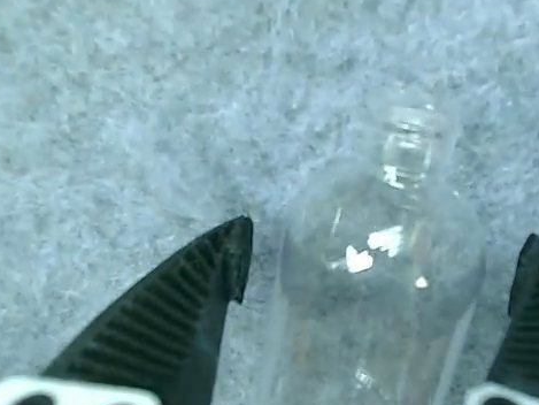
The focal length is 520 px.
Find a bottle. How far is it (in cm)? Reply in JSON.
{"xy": [379, 280], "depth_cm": 12.6}
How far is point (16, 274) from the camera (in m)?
0.14
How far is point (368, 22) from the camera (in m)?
0.11
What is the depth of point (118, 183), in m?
0.13
